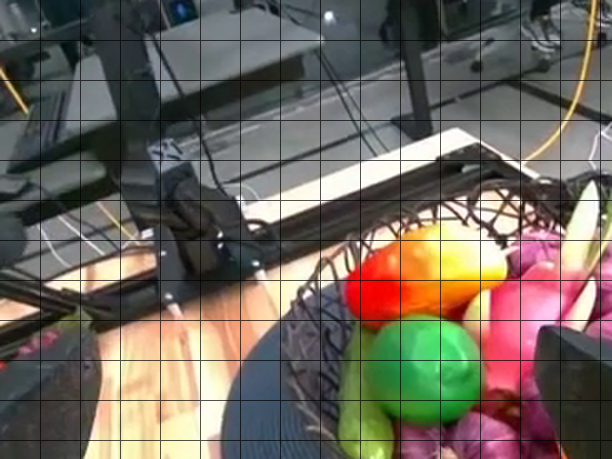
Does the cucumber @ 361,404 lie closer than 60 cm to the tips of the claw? Yes.
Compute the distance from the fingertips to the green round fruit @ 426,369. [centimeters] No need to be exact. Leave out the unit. 25
